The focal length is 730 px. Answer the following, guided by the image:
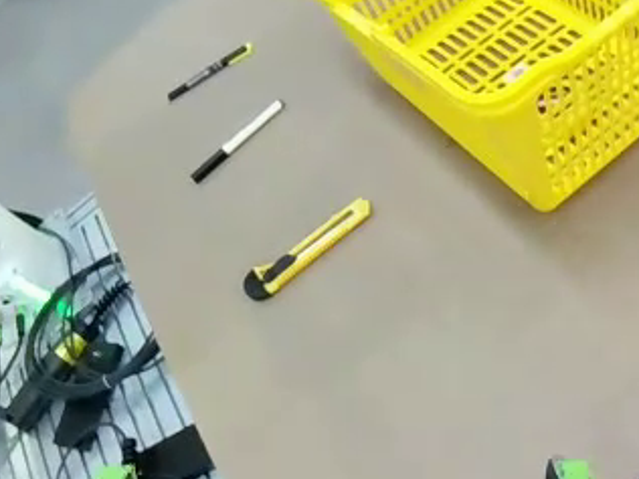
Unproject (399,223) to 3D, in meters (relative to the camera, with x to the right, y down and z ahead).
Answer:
(0.074, -0.015, 0.678)

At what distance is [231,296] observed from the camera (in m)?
0.719

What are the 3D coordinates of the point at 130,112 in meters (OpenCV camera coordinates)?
(-0.261, -0.176, 0.982)

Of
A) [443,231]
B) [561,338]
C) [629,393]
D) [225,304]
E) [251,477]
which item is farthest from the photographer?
[225,304]

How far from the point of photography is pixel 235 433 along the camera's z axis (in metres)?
0.630

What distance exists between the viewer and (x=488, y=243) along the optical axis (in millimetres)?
622

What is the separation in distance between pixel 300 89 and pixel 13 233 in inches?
18.95

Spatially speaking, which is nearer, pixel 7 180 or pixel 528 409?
pixel 528 409

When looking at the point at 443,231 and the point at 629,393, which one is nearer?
the point at 629,393

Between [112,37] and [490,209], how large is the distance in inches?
107.28

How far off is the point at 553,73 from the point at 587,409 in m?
0.244

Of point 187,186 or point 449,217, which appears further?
point 187,186

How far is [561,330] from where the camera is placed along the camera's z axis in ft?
1.807

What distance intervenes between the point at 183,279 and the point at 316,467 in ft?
0.897

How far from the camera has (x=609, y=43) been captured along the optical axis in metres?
0.459

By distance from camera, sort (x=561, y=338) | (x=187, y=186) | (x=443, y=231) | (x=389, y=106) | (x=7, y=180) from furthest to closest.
(x=7, y=180)
(x=187, y=186)
(x=389, y=106)
(x=443, y=231)
(x=561, y=338)

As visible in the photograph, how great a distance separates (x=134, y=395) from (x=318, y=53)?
0.486 metres

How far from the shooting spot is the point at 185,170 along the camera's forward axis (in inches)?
33.76

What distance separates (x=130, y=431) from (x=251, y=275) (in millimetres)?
314

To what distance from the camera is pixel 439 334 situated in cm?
59.6

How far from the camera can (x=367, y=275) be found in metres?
0.661

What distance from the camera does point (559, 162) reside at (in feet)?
1.789

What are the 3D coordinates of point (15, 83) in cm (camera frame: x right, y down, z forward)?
(-143.5, -73.6, 321.3)
